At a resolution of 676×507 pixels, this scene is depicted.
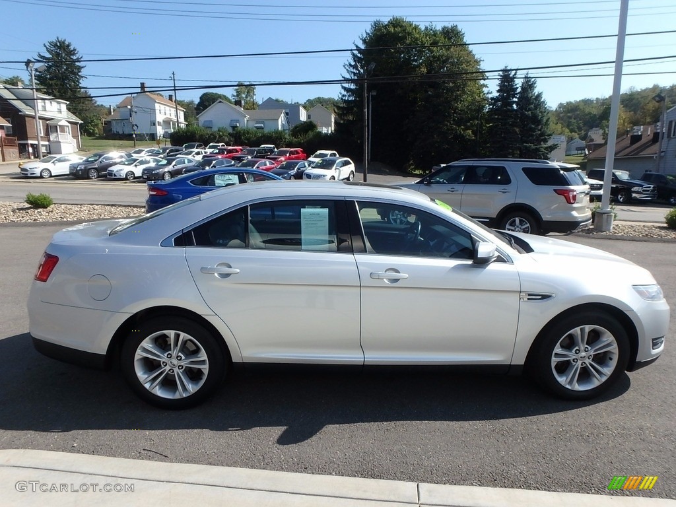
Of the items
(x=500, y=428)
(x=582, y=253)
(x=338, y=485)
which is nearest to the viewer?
(x=338, y=485)

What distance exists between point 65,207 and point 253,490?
15.2m

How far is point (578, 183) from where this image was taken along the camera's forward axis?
35.3 feet

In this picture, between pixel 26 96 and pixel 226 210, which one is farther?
pixel 26 96

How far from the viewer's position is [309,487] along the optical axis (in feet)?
9.46

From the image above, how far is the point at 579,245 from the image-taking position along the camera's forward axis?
15.6ft

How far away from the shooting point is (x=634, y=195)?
94.4 ft

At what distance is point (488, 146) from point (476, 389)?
51.6 m

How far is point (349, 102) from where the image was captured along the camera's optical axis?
5784 centimetres

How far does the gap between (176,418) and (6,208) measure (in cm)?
1446

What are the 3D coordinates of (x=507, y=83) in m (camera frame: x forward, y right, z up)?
(48.84, 16.23, 16.29)

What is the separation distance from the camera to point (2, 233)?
1130 centimetres

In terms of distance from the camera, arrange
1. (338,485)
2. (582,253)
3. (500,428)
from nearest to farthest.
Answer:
(338,485) < (500,428) < (582,253)

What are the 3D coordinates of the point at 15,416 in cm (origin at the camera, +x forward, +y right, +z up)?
(367, -232, -118)

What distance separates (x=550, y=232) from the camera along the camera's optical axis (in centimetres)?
1138

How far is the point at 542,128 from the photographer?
49.0 meters

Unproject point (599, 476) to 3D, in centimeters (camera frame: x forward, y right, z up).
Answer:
(306, 157, -134)

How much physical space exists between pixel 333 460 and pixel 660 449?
2.14m

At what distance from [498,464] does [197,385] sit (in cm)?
214

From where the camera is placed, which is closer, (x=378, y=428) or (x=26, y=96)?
(x=378, y=428)

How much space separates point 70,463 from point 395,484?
1.95 meters

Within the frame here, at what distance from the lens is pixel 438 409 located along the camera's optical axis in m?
3.84

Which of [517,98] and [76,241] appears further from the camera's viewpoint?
[517,98]
